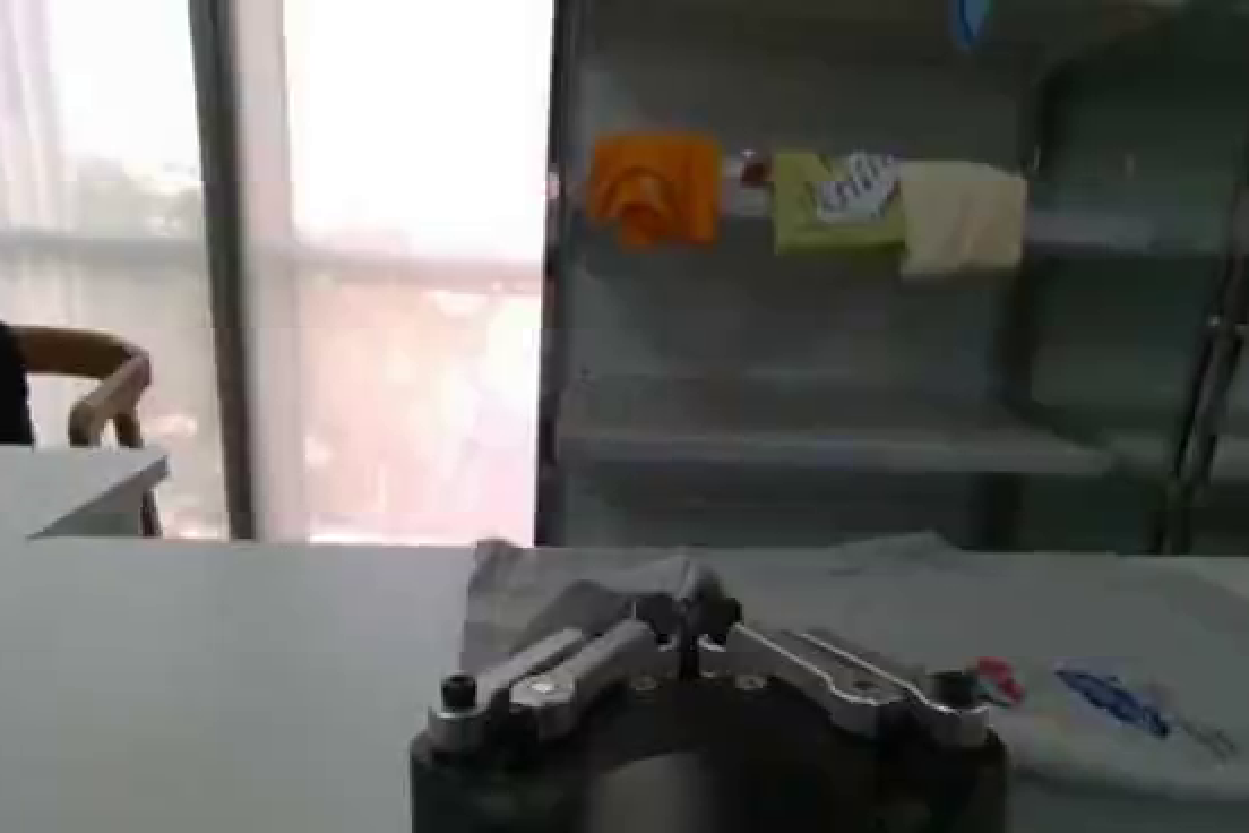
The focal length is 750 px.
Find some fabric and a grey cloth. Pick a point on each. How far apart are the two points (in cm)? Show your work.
Fabric: pixel (652, 189), depth ≈ 101.1 cm
Grey cloth: pixel (1182, 720), depth ≈ 40.7 cm
Gap across the image ≈ 55.8 cm
Depth gap = 101.1 - 40.7 = 60.4 cm
Straight-line distance = √(gap across the image² + depth gap²) = √(55.8² + 60.4²) = 82.2 cm
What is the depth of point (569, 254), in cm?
141.1
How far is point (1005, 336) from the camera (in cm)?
151.3
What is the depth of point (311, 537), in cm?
175.2
